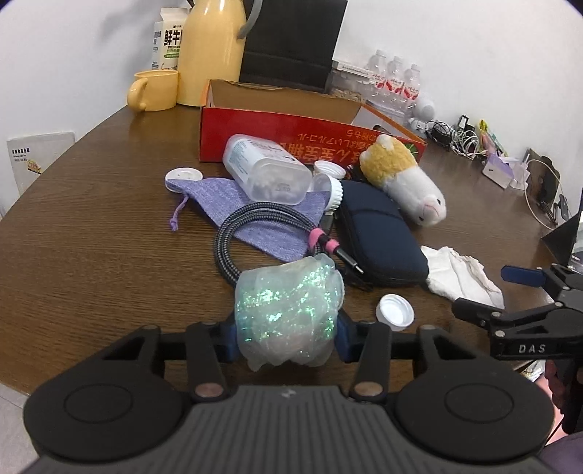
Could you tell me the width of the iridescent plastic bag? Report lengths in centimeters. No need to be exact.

5

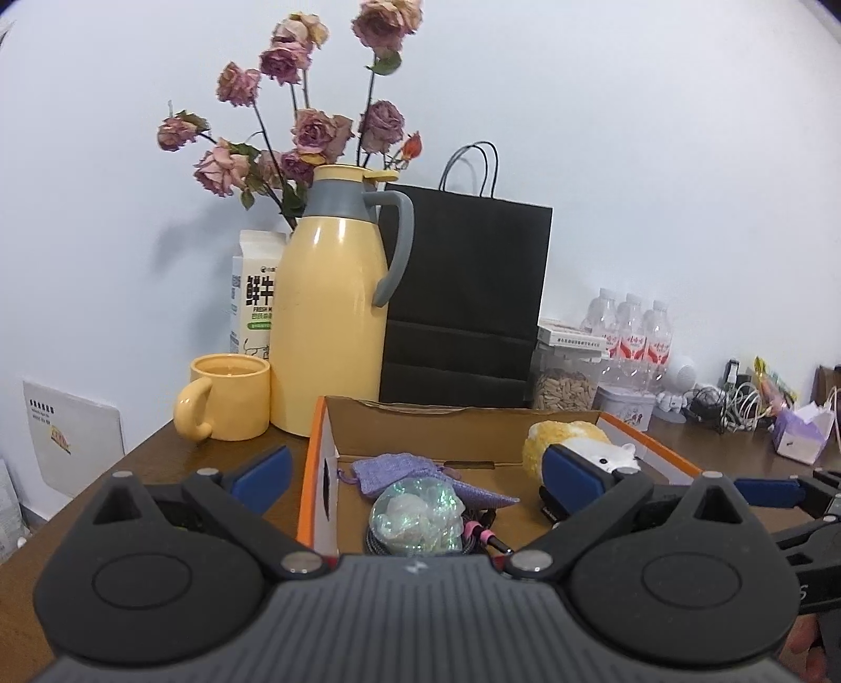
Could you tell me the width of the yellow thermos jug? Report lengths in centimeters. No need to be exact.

13

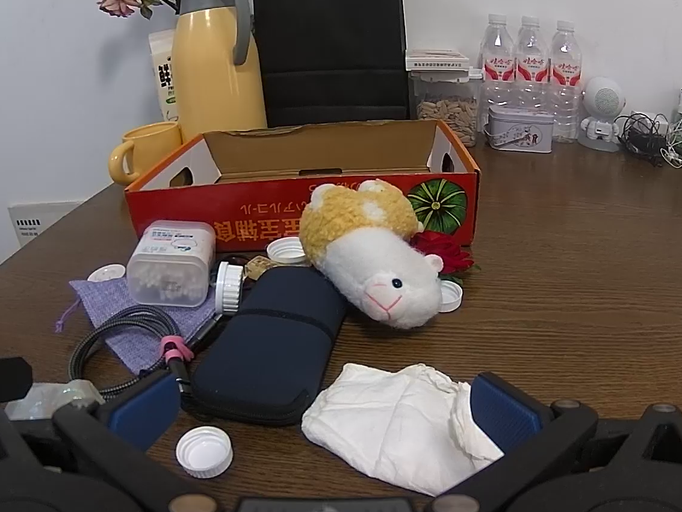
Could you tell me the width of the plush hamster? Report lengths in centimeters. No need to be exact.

12

